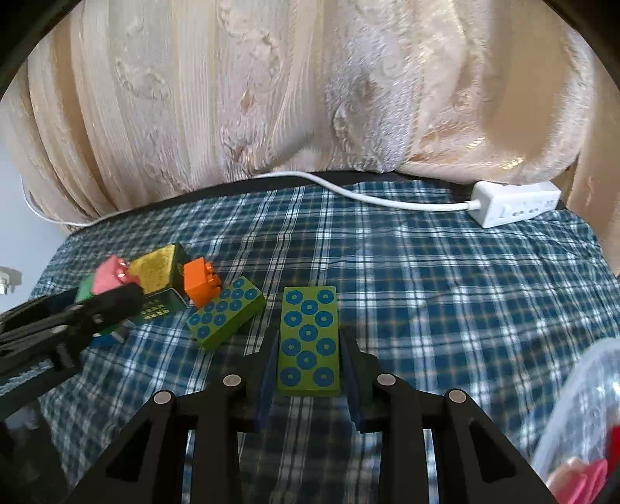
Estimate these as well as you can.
Work out how far point column 167, row 114 is from the camera's viewpoint.
A) 11.9 centimetres B) 104.0 centimetres C) 24.5 centimetres D) 50.5 centimetres
C
Is it the plaid tabletop at column 465, row 291 or the dotted green block at column 309, row 341 that's closer to the camera?
A) the plaid tabletop B) the dotted green block
B
please estimate depth for point column 318, row 252
A) 79.2 centimetres B) 21.6 centimetres C) 151.6 centimetres D) 41.3 centimetres
B
What's the camera depth reading for point column 404, row 199?
A) 25.8 centimetres B) 43.5 centimetres
A
Camera distance of point column 427, row 147?
A) 38.7 centimetres B) 100.0 centimetres C) 24.1 centimetres D) 62.2 centimetres
C
Estimate how far from the lens point column 488, row 182 is.
A) 19.2 centimetres B) 31.3 centimetres
A
Find the depth of point column 460, row 116.
A) 21.4 centimetres B) 34.2 centimetres C) 54.7 centimetres
A
